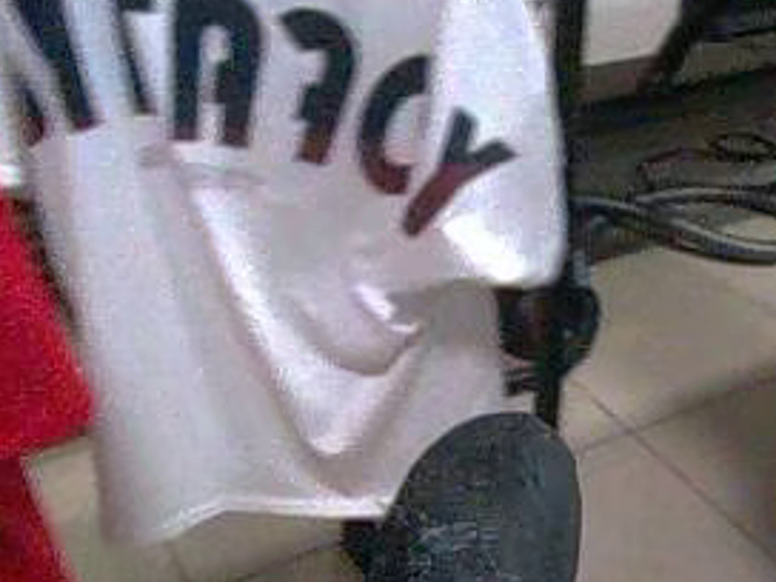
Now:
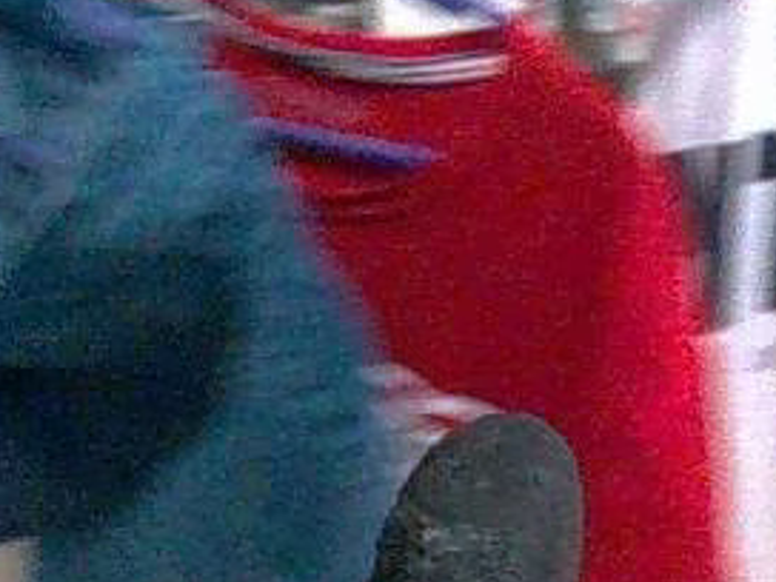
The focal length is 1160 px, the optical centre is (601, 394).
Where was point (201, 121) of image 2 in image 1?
out of view
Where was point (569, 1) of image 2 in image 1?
out of view
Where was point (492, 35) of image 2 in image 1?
out of view
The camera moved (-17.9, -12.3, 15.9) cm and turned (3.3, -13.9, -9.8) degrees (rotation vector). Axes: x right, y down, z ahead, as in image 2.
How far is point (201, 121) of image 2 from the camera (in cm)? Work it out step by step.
Match in image 1: out of view, so can't triangulate
Estimated depth ≈ 32.6 cm
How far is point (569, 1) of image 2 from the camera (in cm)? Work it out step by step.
Match in image 1: out of view, so can't triangulate
Estimated depth ≈ 103.0 cm
